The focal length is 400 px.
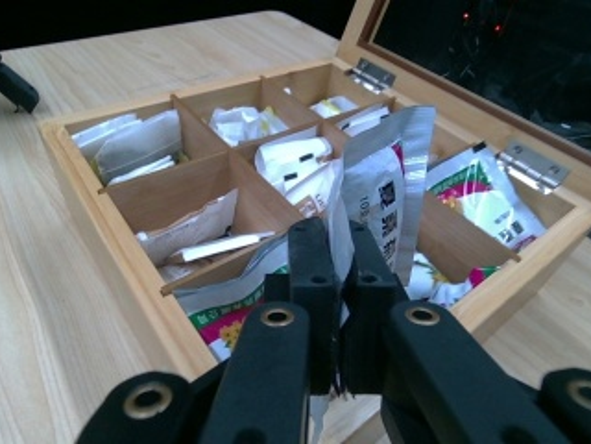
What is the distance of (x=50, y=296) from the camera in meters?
0.23

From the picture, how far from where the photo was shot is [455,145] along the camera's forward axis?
264 millimetres

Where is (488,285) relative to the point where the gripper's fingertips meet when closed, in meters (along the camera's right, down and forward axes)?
(0.074, 0.021, 0.059)

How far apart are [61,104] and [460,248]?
0.37 metres

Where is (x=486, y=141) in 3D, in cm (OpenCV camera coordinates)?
(12.3, -5.2, 25.8)

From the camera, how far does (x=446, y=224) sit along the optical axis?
8.19 inches

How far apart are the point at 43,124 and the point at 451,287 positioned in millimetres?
233

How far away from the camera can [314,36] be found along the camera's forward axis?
0.57m

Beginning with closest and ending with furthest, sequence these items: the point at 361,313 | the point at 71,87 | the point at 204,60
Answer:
the point at 361,313
the point at 71,87
the point at 204,60

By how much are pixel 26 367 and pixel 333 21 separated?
160.9 cm

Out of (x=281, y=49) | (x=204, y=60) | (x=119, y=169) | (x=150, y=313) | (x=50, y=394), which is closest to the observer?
(x=150, y=313)

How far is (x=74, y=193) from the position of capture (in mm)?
192

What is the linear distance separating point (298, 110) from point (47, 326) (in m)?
0.20

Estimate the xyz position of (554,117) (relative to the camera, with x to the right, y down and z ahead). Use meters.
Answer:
(0.155, -0.062, 0.240)

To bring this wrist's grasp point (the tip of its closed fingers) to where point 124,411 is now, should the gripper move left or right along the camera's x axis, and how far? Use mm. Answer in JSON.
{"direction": "left", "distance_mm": 30}

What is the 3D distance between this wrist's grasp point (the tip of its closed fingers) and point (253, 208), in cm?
11.4

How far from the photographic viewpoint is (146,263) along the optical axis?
0.16 meters

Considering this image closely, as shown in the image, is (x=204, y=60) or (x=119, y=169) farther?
(x=204, y=60)

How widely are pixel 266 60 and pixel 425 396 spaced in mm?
500

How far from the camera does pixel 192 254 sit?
18.9 centimetres

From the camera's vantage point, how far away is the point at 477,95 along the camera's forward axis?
27.0 centimetres

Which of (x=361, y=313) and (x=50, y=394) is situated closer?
(x=361, y=313)

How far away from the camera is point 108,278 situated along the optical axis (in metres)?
0.22

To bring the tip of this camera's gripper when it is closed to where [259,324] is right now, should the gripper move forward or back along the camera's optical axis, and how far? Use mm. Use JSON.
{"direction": "back", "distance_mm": 45}

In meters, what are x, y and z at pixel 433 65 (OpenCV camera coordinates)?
(0.099, -0.113, 0.289)

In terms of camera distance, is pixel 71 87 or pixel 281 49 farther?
pixel 281 49

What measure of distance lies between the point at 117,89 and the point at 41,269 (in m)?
0.24
